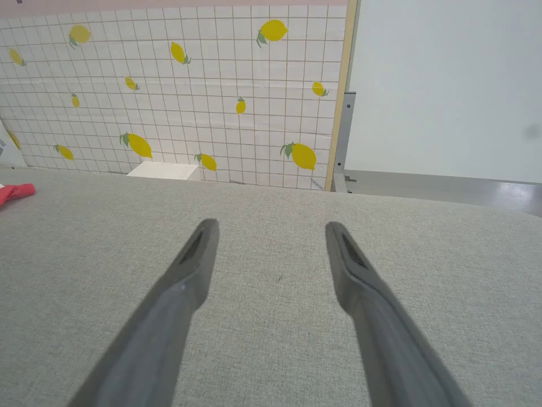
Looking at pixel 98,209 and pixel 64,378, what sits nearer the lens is pixel 64,378.
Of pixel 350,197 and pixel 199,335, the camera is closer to pixel 199,335.
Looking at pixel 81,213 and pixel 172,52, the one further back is pixel 172,52.
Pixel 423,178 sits 106 centimeters from the camera.
